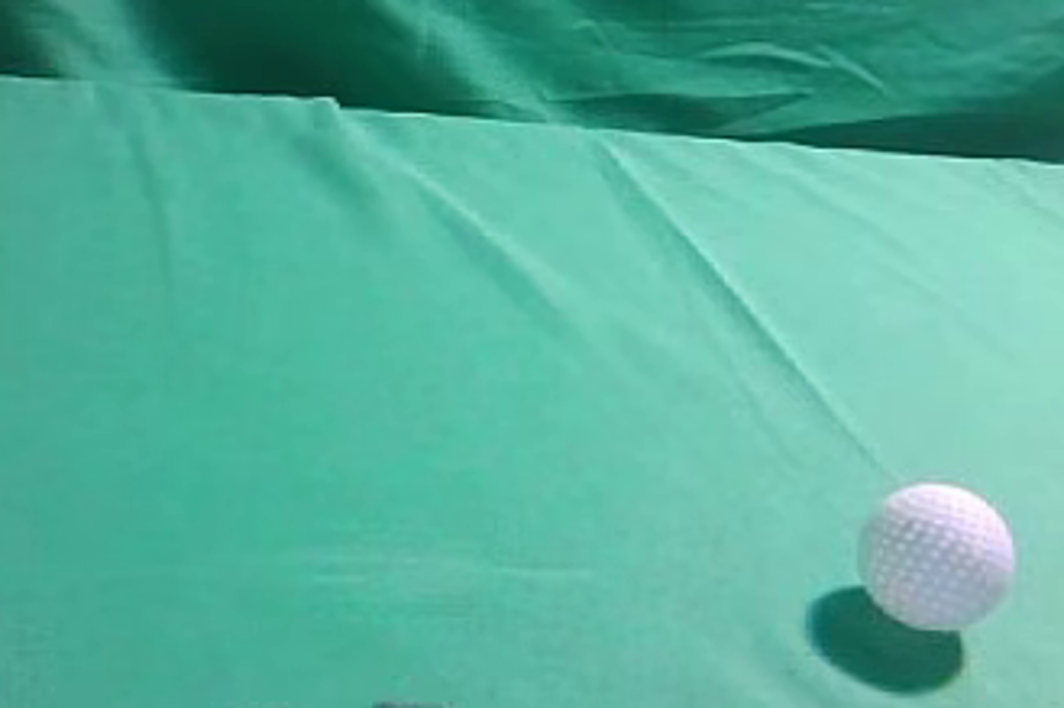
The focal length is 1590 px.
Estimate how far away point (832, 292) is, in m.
0.63
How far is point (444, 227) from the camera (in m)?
0.63
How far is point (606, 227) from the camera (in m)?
0.65
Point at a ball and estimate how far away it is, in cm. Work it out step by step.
Pixel: (939, 554)
Edge pixels: (937, 483), (937, 632)
Size in pixels = 632 - 483 = 149 px
Actual size: about 4.0 cm
Depth = focal length * actual size / size in pixels = 1590 * 4.0 / 149 = 42.7 cm
